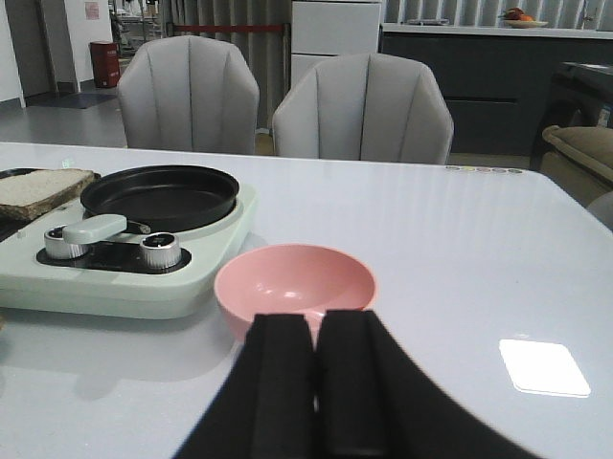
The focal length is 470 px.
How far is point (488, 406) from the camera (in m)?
0.348
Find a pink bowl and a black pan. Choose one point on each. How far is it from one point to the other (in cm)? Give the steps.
Pink bowl: at (283, 277), depth ≈ 43.7 cm
Black pan: at (167, 198), depth ≈ 55.2 cm
Offset across the image ≈ 16.2 cm
Depth offset = 55.2 − 43.7 = 11.5 cm
Total distance = √(offset across the image² + depth offset²) = √(16.2² + 11.5²) = 19.9 cm
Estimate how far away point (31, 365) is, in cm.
37.3
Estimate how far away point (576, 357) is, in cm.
40.2
